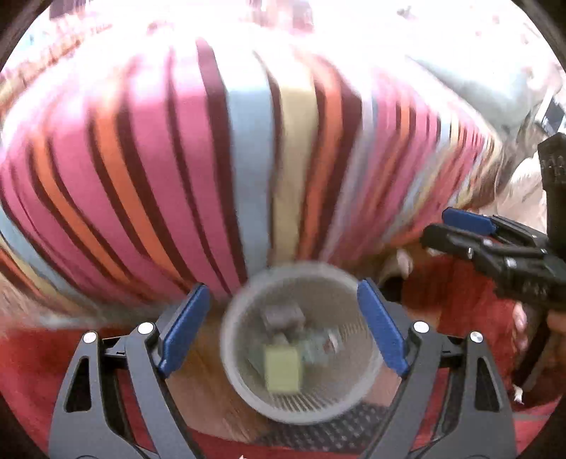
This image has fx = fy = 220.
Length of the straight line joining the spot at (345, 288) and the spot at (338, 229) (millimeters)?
110 millimeters
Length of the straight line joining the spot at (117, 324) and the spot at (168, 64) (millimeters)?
475 millimeters
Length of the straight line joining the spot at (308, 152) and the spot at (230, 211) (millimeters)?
88 millimeters
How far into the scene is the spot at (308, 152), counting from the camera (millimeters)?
177 millimeters
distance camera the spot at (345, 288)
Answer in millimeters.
339 millimeters
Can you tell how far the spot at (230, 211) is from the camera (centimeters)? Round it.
20 centimeters
